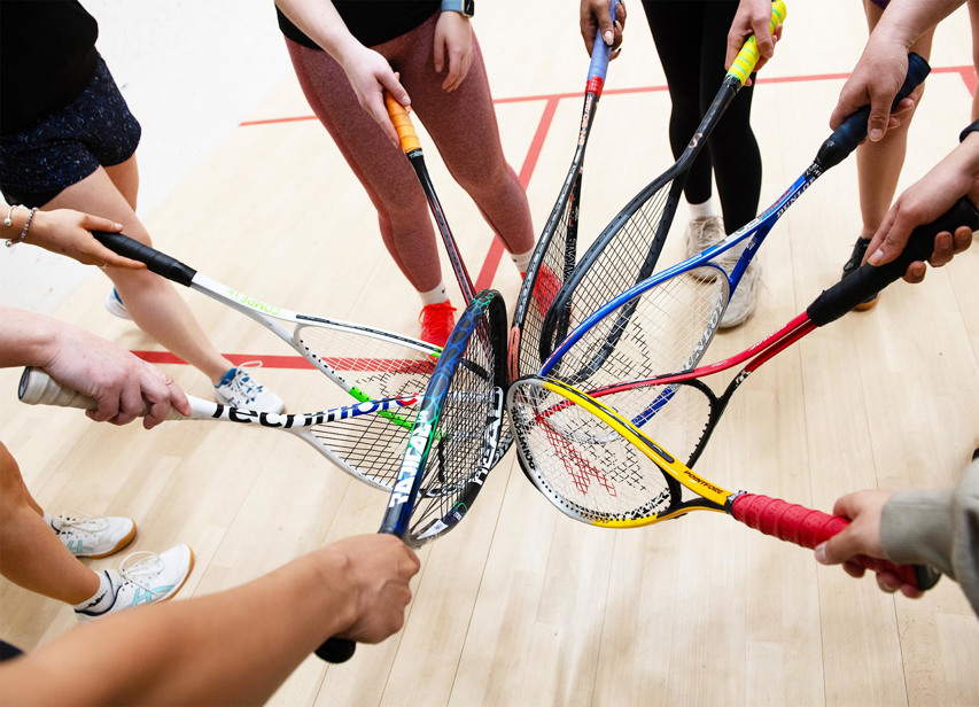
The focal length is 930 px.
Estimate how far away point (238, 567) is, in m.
1.509
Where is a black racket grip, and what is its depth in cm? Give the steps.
Pixel: (861, 116)
Endpoints: (818, 164), (927, 62)
Size in the image = sqrt((927 - 818)**2 + (164 - 62)**2) = 149 px
Actual size ~ 19.7 cm
Depth = focal length * actual size / size in the image = 930 * 19.7 / 149 = 123.0 cm
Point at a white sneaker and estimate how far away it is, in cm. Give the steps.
Pixel: (142, 581)
Endpoints: (75, 615), (193, 554)
Size in the image = sqrt((193 - 75)**2 + (615 - 554)**2) = 133 px
Actual size ~ 21.3 cm
Depth = focal length * actual size / size in the image = 930 * 21.3 / 133 = 148.9 cm
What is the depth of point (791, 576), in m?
1.314
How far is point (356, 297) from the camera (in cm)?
195.7
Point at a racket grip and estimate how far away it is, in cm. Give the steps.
Pixel: (816, 533)
Endpoints: (733, 500), (935, 581)
Size in the image = sqrt((935 - 733)**2 + (581 - 500)**2) = 218 px
Actual size ~ 22.7 cm
Depth = focal length * actual size / size in the image = 930 * 22.7 / 218 = 96.8 cm
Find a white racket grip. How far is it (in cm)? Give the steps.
Pixel: (62, 394)
Endpoints: (21, 385), (185, 419)
Size in the image = sqrt((185 - 21)**2 + (419 - 385)**2) = 167 px
Actual size ~ 20.1 cm
Depth = focal length * actual size / size in the image = 930 * 20.1 / 167 = 111.9 cm
